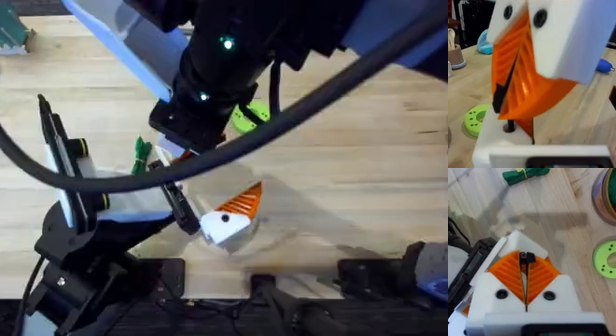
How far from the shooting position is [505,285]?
0.505ft

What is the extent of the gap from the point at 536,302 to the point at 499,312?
28 millimetres

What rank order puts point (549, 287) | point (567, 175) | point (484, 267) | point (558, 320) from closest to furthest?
point (558, 320), point (549, 287), point (484, 267), point (567, 175)

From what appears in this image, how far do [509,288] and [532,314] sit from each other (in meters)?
0.04

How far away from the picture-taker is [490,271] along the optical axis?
166 mm

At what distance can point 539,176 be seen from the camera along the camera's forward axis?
0.37 meters

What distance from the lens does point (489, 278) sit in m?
0.16

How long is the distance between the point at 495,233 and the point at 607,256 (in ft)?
0.85

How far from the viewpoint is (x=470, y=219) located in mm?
393

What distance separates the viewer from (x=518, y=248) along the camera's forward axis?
204mm

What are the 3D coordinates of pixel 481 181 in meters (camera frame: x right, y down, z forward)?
(-0.113, -0.158, 0.376)

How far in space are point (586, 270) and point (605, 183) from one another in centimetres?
20.2

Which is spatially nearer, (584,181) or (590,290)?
(584,181)

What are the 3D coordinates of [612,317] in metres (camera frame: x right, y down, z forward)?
(0.200, 0.163, 0.441)

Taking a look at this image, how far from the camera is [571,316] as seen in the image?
111 millimetres

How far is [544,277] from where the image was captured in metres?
0.17

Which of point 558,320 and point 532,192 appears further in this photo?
point 532,192

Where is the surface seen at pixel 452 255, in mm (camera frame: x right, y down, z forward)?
(-86, 4, 181)

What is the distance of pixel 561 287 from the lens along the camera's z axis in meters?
0.15

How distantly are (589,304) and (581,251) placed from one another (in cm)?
13.8

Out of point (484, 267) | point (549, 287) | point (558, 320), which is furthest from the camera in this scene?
point (484, 267)

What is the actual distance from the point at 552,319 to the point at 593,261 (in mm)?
322

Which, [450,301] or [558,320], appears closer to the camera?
[558,320]
